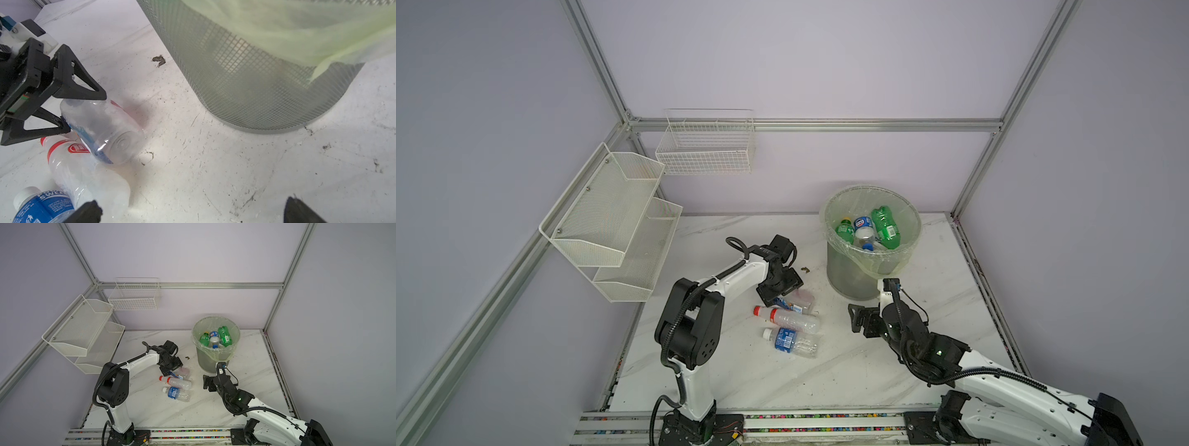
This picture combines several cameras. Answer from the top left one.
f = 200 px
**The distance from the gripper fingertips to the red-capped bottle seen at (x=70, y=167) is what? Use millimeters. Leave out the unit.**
212

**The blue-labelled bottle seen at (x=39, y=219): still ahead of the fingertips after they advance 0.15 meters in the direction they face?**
No

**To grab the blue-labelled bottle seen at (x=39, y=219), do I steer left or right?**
left

